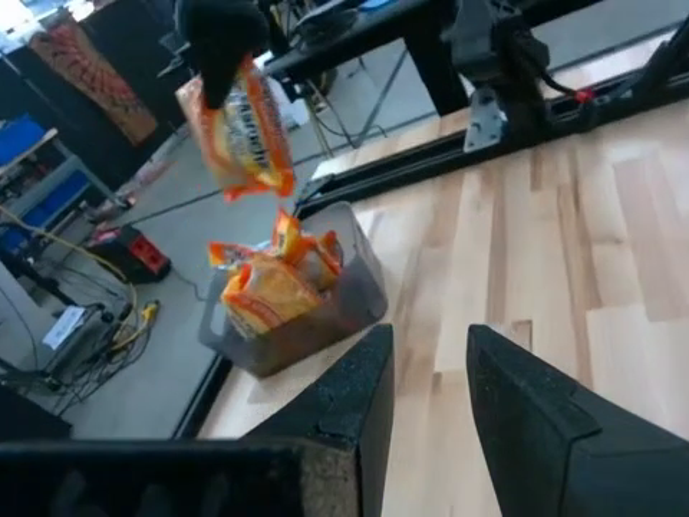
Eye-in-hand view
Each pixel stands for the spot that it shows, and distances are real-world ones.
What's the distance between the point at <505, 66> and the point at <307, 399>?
52.6 cm
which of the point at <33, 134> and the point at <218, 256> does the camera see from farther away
the point at <33, 134>
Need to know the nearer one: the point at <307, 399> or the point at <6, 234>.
the point at <307, 399>
